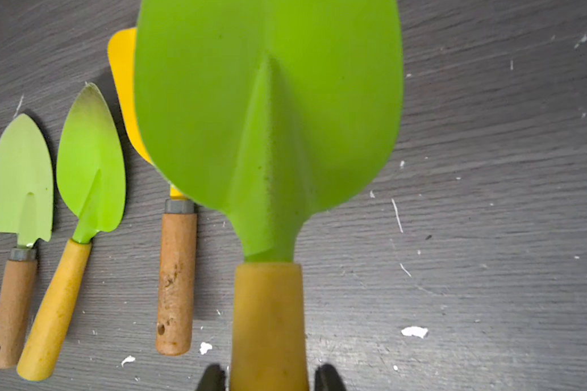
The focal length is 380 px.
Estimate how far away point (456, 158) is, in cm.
18.2
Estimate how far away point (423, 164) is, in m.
0.19
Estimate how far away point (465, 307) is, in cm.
18.5
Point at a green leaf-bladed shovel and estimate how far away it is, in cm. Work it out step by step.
Location: (269, 23)
Edge pixels: (153, 161), (385, 161)
Size in the image = 385 - 153 = 232 px
Physical size ≈ 5.8 cm
Depth = focal length · physical size / size in the image = 380 · 5.8 / 232 = 9.5 cm
